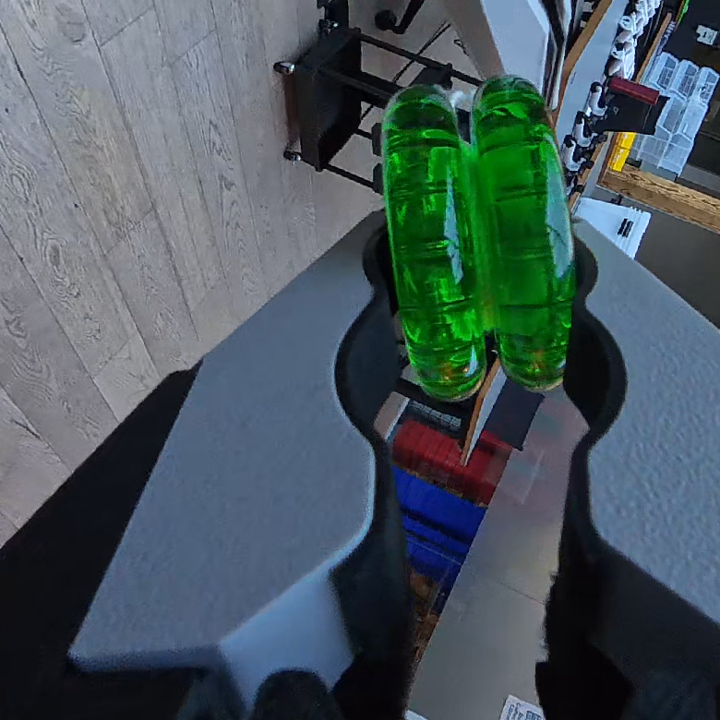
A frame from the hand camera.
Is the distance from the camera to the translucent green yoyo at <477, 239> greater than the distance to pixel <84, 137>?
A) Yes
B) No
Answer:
B) No
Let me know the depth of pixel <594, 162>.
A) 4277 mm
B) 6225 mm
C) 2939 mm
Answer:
A) 4277 mm
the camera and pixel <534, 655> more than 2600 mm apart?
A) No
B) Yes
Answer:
B) Yes
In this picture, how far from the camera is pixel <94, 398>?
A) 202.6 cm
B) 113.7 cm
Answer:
A) 202.6 cm
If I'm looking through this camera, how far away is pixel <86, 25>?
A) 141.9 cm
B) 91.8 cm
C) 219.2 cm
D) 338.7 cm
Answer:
A) 141.9 cm
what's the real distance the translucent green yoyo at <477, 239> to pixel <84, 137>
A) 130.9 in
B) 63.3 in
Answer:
B) 63.3 in
